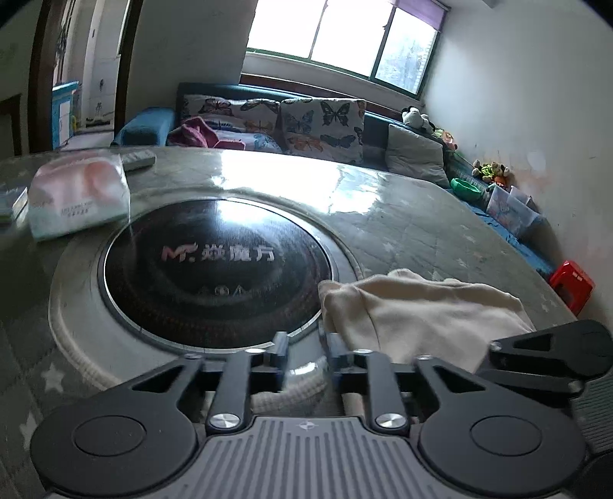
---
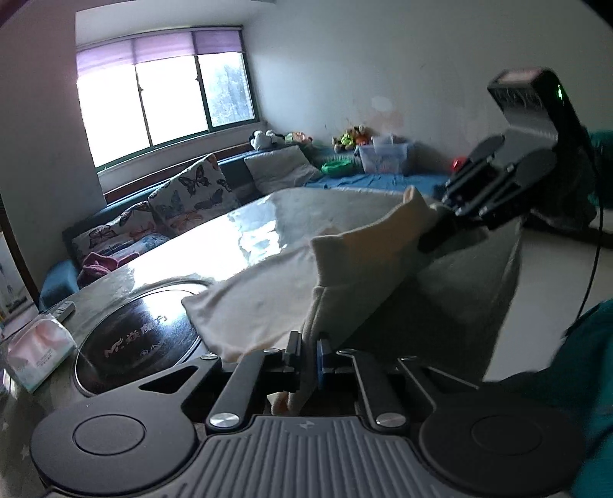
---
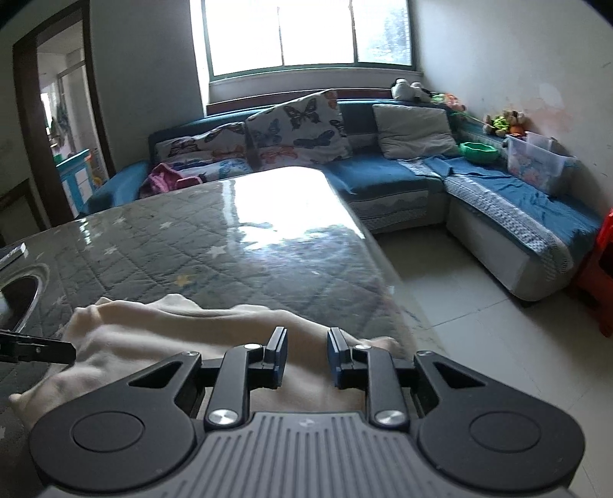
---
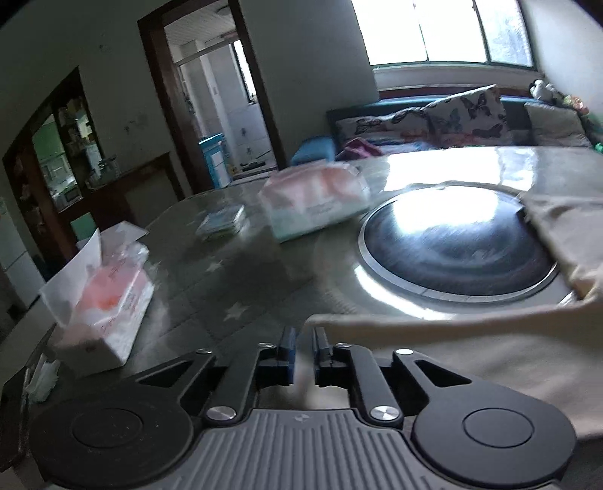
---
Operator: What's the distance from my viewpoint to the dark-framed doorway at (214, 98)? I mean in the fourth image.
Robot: 3441 millimeters
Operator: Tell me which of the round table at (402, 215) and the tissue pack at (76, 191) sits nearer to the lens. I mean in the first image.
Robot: the tissue pack
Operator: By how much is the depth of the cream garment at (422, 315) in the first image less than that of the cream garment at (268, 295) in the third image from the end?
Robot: 138 millimeters
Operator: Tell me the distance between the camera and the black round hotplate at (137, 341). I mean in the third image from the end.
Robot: 329 millimeters
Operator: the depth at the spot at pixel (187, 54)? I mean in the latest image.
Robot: 2923 millimeters
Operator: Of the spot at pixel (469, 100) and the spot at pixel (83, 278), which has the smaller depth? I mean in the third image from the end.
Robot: the spot at pixel (83, 278)
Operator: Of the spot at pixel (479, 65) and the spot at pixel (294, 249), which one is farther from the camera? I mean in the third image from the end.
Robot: the spot at pixel (479, 65)
